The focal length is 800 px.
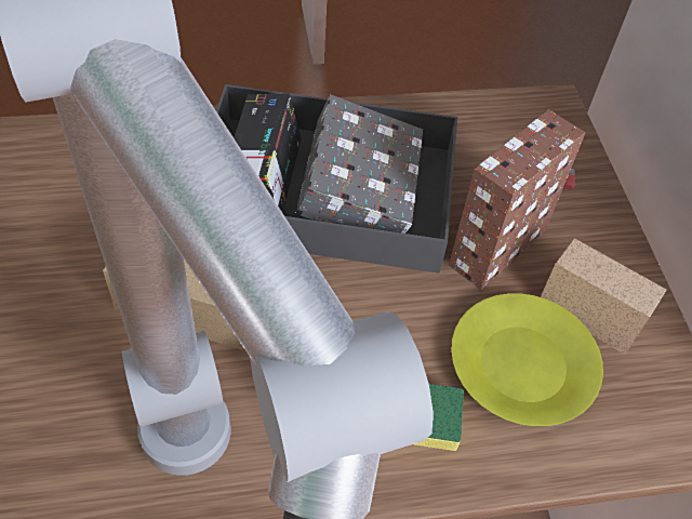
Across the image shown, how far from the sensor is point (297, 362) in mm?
472

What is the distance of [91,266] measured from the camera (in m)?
1.161

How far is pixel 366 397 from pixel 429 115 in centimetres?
88.3

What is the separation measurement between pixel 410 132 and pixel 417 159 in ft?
0.179

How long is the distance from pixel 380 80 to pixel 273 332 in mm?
2483

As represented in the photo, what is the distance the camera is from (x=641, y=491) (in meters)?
1.009

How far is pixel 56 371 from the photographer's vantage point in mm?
1056

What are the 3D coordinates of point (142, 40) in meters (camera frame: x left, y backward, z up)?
(0.115, -0.452, 0.124)

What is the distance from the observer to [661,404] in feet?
3.537

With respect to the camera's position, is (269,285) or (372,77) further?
(372,77)

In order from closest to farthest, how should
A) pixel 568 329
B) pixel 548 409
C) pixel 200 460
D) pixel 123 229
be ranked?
pixel 123 229 < pixel 200 460 < pixel 548 409 < pixel 568 329

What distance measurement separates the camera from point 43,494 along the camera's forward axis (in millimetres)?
957

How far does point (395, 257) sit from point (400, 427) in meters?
0.703

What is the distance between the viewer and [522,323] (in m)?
1.137

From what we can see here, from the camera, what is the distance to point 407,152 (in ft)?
4.065

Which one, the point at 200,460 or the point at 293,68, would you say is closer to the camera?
the point at 200,460

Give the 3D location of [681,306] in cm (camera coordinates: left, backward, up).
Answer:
(-53.5, -127.6, -7.5)
